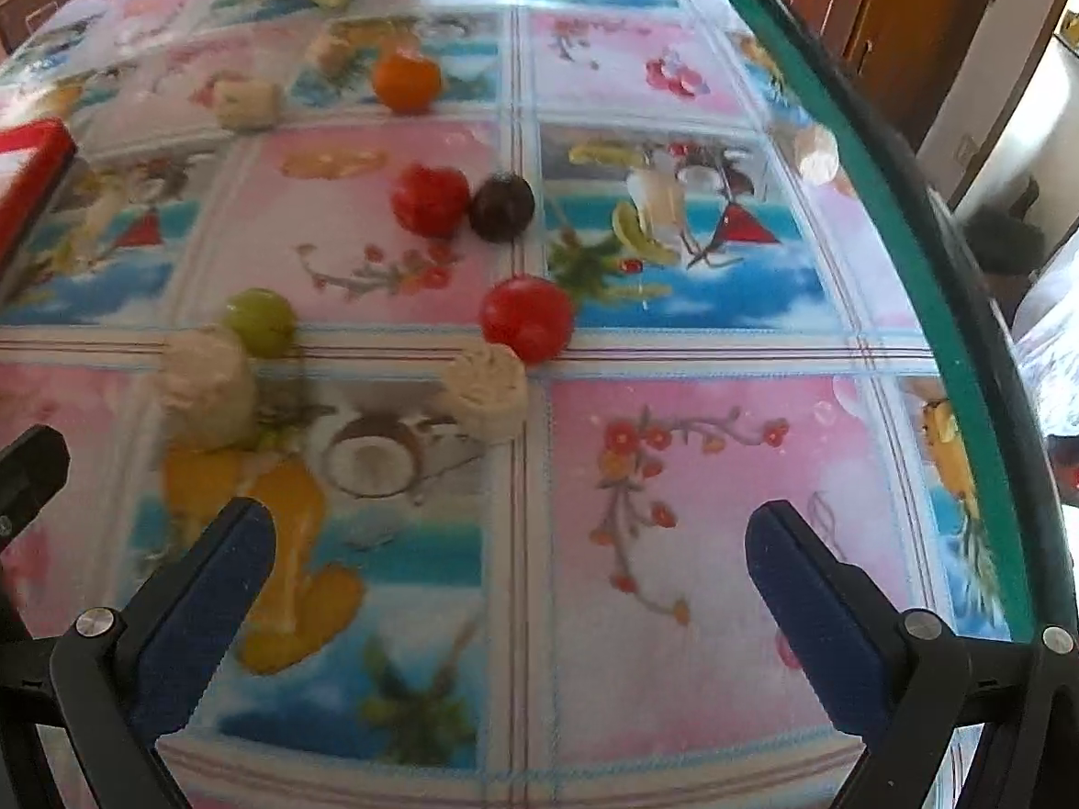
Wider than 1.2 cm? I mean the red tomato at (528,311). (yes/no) yes
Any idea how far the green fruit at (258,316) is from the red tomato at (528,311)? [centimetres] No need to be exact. 9
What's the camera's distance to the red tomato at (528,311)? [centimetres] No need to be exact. 17
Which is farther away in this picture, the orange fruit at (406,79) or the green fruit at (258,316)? orange fruit
